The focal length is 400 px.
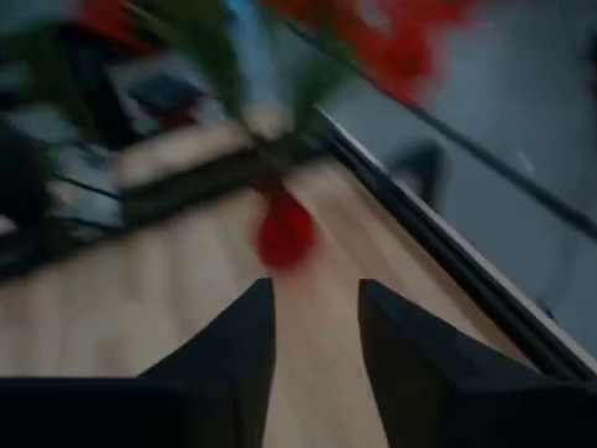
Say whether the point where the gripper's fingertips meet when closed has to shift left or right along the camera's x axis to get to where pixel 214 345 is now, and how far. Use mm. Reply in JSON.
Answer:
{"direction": "left", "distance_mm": 20}

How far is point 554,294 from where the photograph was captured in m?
1.36

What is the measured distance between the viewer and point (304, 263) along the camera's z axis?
41.0 centimetres

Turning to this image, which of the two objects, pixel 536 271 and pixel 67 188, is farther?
pixel 536 271

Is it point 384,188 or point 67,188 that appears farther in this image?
point 67,188

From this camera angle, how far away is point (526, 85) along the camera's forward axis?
89.24 inches

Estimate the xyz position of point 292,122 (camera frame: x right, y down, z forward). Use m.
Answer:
(-0.005, -0.080, 0.320)

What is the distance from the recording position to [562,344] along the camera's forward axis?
12.30 inches

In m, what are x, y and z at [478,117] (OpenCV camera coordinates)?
(0.914, -0.543, 2.105)

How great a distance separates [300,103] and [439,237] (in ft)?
0.64

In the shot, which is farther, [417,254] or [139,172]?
[139,172]

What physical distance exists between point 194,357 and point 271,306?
2.7 cm

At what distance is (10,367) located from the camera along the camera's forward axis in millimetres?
361

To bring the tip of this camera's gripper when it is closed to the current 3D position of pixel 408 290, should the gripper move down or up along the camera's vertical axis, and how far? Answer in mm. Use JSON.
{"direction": "down", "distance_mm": 42}

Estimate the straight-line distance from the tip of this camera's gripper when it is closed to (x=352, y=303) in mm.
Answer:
272

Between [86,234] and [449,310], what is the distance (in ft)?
1.29

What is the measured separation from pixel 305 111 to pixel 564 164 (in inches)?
73.63

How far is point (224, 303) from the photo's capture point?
0.39 m

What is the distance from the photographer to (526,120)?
203.9 centimetres

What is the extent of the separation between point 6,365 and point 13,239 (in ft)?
0.53

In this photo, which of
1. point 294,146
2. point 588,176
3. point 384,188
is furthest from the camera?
point 588,176

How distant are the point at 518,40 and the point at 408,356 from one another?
124.46 inches

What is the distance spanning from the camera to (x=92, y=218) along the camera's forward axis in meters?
0.47

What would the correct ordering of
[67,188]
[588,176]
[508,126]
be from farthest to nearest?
1. [508,126]
2. [588,176]
3. [67,188]

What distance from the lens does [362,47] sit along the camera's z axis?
24.9cm

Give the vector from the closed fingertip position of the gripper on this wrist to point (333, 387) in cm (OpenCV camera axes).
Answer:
(2.2, 10.9, 21.0)

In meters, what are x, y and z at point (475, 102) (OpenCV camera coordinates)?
(0.942, -0.647, 2.199)
